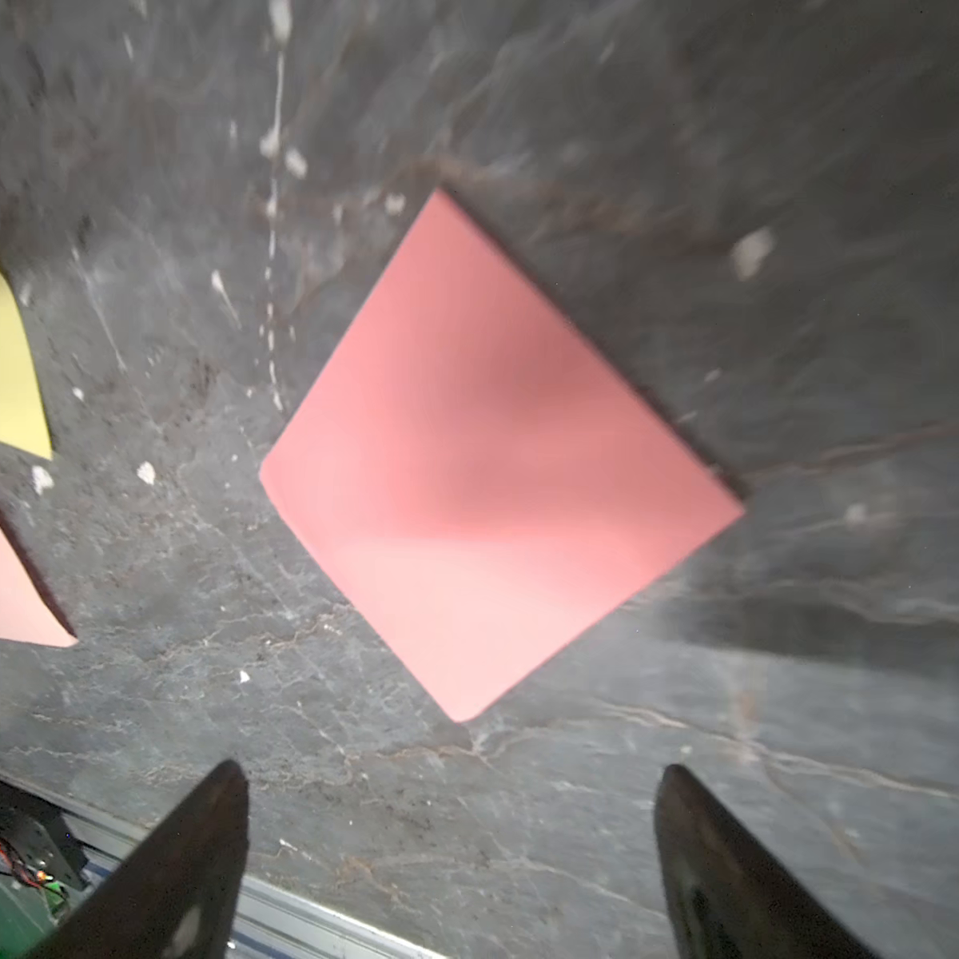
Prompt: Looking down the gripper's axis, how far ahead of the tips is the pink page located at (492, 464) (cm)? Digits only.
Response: 4.1

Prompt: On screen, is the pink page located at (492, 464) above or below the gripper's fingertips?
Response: above

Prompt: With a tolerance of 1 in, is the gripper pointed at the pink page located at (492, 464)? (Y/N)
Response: N

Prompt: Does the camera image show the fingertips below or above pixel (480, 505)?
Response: below

